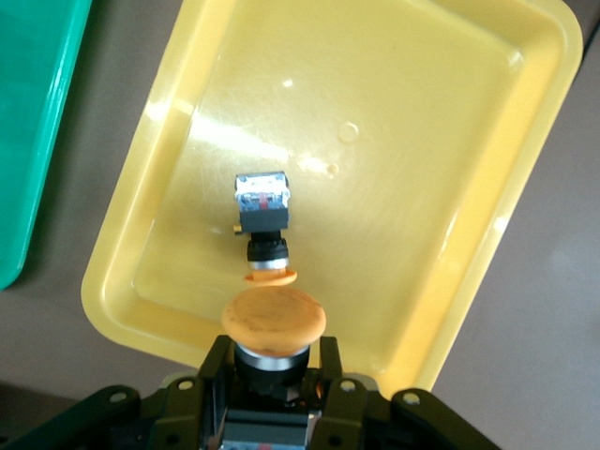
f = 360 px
> dist the yellow-orange button @ x=273, y=320 to pixel x=410, y=304 (millimetres)?
193 mm.
> camera to the yellow-orange button @ x=273, y=320 distance pls
(in millimetres)
134 mm.
> Could you work out the distance between pixel x=450, y=127 and pixel x=579, y=239 (millimetres)?
155 mm.
